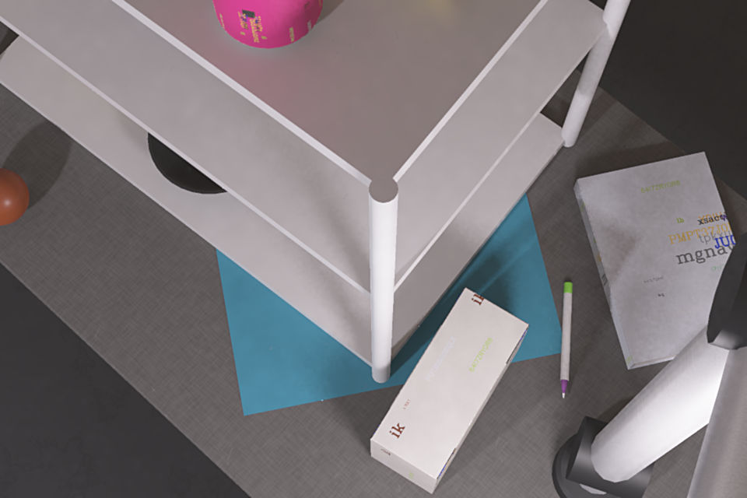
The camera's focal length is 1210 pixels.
Prompt: I want to know how far the book is from the camera. (Unit: m)
Response: 1.178 m.

Prompt: Is the box @ (447, 390) more than 0.029 m in width?
Response: Yes.

Prompt: How long is the box @ (447, 390) in reality, in m?
Response: 0.178 m.

